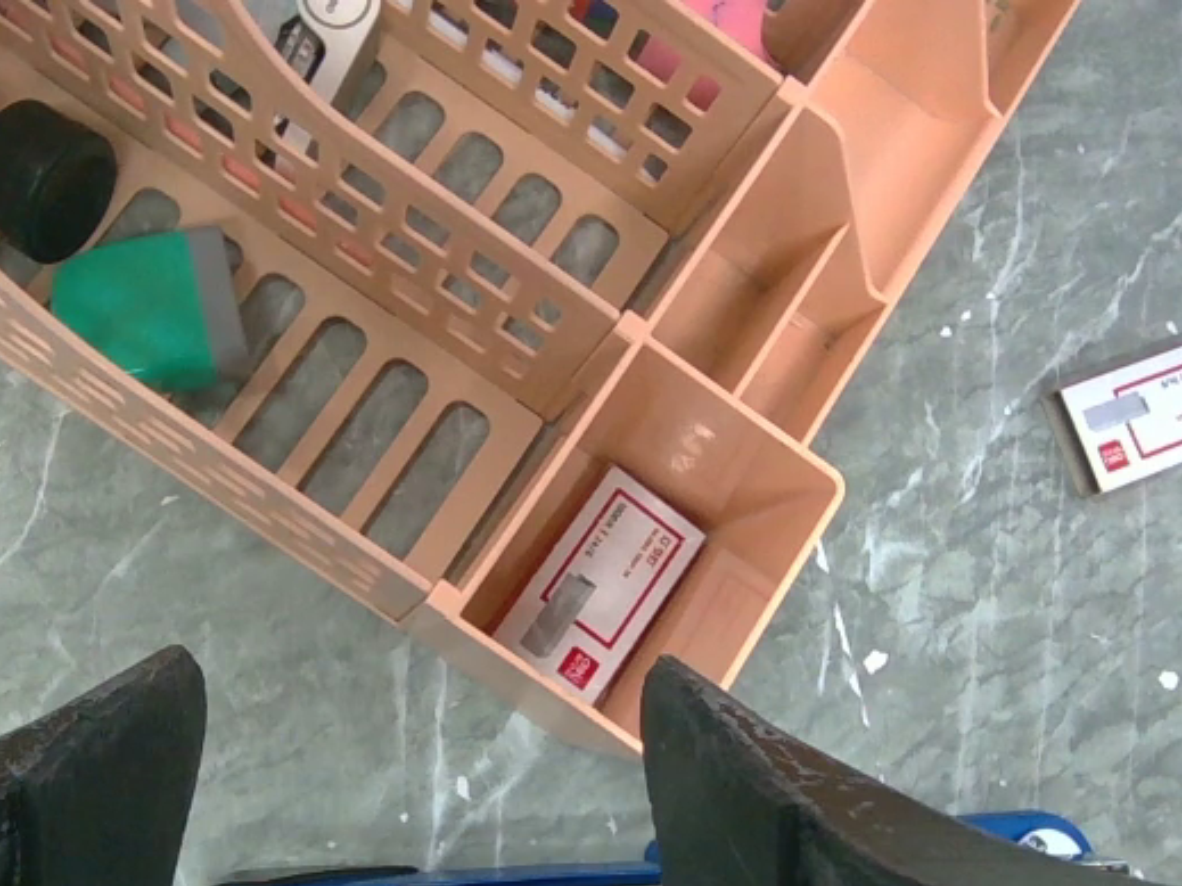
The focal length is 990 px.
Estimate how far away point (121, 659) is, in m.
0.293
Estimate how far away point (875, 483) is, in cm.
33.6
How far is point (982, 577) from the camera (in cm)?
33.8
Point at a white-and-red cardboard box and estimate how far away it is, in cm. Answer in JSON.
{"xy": [579, 616], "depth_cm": 29.7}
